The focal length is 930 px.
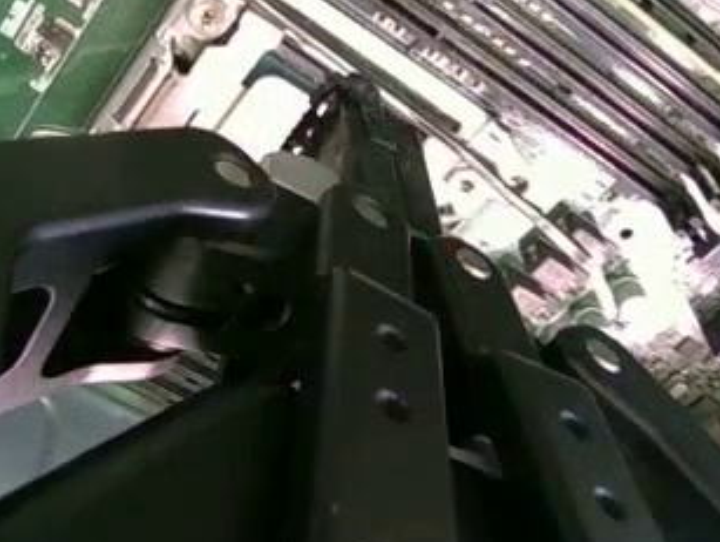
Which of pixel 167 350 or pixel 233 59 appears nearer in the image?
pixel 167 350

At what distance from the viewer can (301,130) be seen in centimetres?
17.1

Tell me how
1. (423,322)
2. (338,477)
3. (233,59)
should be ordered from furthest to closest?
(233,59) > (423,322) > (338,477)

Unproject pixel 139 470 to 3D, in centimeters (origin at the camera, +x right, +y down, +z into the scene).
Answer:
(-1.8, 1.6, 7.5)

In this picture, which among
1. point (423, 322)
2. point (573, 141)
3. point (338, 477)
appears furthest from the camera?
point (573, 141)

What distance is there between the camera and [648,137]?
21.1cm

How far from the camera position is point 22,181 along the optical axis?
9.4 cm

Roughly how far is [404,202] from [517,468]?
0.172 ft

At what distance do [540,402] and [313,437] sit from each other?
3.0 centimetres

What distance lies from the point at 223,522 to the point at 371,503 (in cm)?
1.2

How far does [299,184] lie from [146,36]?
3.16 inches

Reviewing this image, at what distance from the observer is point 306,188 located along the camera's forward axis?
0.13 meters

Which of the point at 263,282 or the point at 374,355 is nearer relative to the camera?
the point at 374,355

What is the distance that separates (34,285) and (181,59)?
0.373ft

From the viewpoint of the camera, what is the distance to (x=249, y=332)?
0.11 meters

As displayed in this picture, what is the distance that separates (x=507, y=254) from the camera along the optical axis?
23.6 cm

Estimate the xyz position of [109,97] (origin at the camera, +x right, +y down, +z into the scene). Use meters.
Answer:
(-0.055, -0.038, 0.199)

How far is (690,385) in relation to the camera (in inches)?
10.47

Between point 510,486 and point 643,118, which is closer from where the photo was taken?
point 510,486

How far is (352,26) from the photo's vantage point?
0.635 ft

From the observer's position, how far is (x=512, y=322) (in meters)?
0.12

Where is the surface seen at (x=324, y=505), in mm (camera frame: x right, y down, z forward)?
(-3, 18, 72)

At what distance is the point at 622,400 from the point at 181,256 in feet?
0.18
